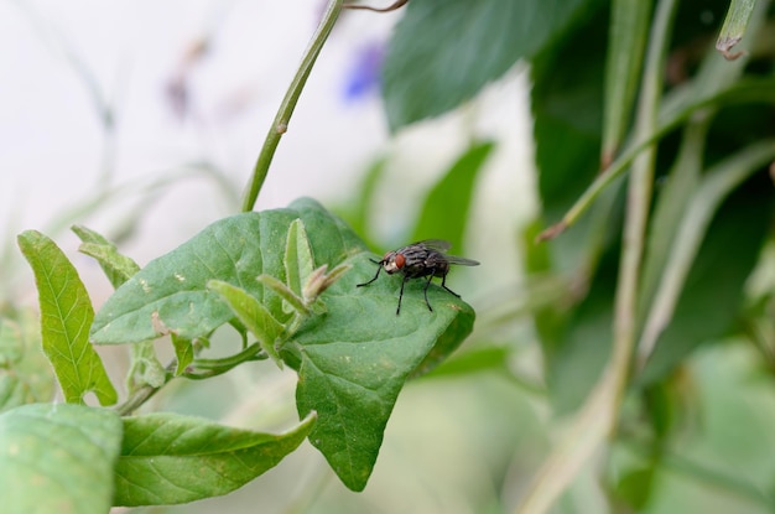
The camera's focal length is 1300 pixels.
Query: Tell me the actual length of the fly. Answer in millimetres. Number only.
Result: 13
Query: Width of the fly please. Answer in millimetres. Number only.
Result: 8
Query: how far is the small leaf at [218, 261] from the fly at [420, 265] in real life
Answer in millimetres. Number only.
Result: 31
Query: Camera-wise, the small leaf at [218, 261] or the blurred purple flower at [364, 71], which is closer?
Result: small leaf
